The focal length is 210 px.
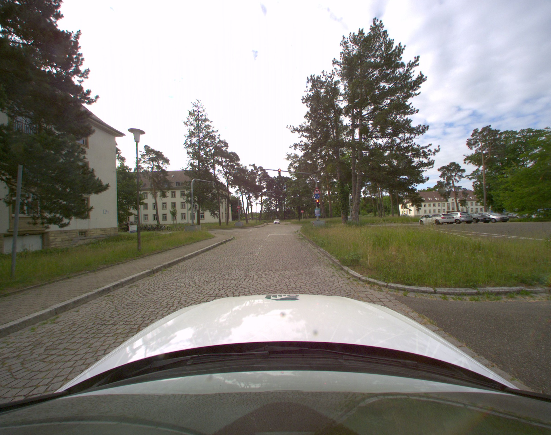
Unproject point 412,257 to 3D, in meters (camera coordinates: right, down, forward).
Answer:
(3.86, 1.18, 5.99)

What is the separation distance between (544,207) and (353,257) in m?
33.2

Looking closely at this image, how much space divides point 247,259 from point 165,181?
54.7 m

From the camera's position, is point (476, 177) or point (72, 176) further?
point (476, 177)

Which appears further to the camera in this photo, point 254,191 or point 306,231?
point 254,191

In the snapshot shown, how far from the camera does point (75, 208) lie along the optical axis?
11.6 meters

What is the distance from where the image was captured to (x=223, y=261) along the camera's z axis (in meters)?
7.58

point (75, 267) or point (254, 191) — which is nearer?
point (75, 267)

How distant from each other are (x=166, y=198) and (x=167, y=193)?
5.21 ft

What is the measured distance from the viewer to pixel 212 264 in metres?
7.33

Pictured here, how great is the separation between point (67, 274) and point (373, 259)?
8.67 meters

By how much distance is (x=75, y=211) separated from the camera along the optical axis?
11.7 m

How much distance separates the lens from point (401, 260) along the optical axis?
566cm

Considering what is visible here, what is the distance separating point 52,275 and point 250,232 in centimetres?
1897

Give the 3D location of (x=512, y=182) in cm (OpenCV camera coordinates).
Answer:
(2875, -413, 2541)

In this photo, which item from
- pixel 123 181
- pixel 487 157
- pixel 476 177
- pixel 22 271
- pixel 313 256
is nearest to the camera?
pixel 22 271

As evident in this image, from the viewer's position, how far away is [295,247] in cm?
1084

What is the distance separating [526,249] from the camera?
576cm

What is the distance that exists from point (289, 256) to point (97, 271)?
6.29 meters

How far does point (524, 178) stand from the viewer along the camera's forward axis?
79.6ft

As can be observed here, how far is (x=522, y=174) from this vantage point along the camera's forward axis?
22.6m

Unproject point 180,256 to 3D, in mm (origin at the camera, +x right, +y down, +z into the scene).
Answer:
(-4255, 1713, 8886)

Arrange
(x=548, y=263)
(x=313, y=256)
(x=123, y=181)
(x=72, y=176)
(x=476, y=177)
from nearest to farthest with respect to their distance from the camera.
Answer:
(x=548, y=263) < (x=313, y=256) < (x=72, y=176) < (x=123, y=181) < (x=476, y=177)
